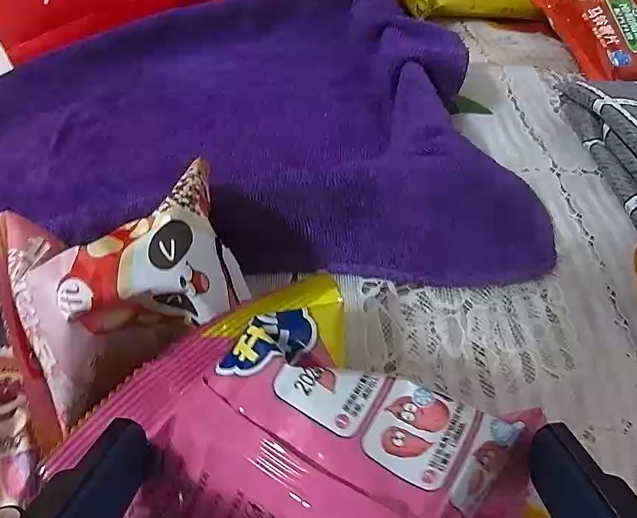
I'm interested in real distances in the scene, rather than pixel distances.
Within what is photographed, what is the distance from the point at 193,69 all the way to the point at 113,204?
12.3 centimetres

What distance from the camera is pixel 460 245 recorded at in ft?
0.491

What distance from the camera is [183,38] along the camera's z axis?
0.932 ft

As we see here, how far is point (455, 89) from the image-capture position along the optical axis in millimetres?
195

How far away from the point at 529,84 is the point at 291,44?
15.1 cm

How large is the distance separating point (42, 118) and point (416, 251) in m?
0.290

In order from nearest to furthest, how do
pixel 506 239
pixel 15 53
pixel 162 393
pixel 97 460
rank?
pixel 97 460, pixel 162 393, pixel 506 239, pixel 15 53

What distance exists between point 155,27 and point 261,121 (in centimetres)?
14.2

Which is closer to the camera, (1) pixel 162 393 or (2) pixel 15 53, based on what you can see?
(1) pixel 162 393

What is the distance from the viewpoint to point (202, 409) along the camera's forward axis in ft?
0.327

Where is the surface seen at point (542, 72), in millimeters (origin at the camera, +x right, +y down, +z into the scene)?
(136, -118, 238)

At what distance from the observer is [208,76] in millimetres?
265

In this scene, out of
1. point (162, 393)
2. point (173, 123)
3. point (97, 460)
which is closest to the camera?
point (97, 460)

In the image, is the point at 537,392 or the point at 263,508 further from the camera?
the point at 537,392

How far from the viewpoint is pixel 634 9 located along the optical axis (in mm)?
208

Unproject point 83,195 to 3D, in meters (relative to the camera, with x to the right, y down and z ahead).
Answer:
(-0.125, -0.035, 0.214)

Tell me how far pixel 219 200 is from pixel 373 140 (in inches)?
3.39

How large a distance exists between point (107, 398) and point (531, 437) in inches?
4.37

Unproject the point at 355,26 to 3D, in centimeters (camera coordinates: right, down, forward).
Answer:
(2.1, -14.0, 24.4)

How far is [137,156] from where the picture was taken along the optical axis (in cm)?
22.6

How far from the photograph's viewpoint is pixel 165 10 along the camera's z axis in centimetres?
29.0

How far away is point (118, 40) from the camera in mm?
284

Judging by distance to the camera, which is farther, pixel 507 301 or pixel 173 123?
pixel 173 123
